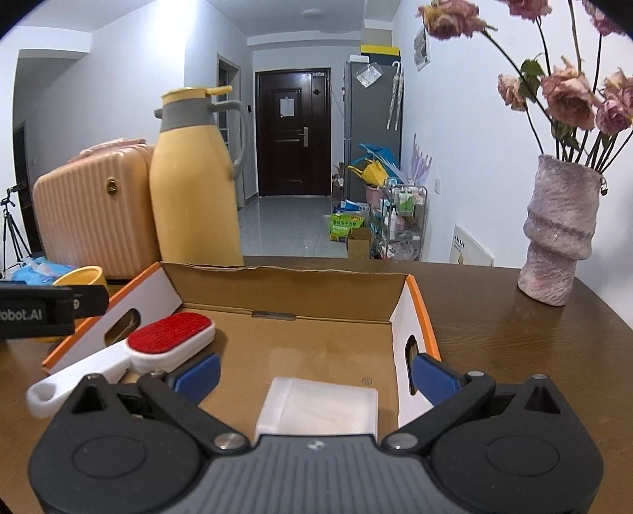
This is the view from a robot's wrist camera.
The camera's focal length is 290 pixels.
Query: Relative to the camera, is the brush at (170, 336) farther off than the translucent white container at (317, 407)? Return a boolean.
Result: true
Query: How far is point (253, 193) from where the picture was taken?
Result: roughly 14.1 feet
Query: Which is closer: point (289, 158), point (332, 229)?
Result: point (332, 229)
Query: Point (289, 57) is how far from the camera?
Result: roughly 11.2 feet
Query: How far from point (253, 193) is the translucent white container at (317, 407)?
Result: roughly 14.7 feet
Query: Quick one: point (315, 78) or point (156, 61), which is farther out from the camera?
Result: point (315, 78)
